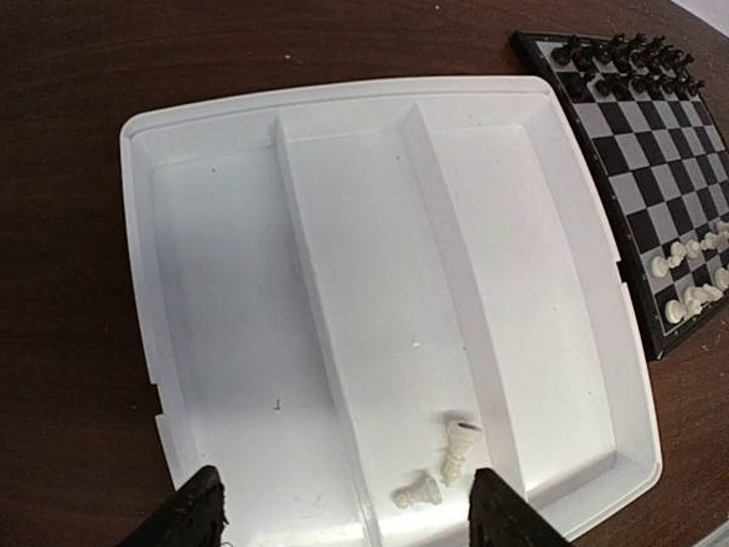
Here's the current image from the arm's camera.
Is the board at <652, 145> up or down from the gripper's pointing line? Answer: up
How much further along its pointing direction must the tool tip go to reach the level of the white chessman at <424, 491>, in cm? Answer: ~7.5 cm
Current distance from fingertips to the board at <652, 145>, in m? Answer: ~0.375 m
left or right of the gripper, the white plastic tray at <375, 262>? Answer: right
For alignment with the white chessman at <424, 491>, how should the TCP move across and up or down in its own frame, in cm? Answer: right: 4.2 cm, down: 10.5 cm
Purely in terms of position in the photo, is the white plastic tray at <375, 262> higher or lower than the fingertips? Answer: higher
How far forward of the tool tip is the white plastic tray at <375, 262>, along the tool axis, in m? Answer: ~0.151 m
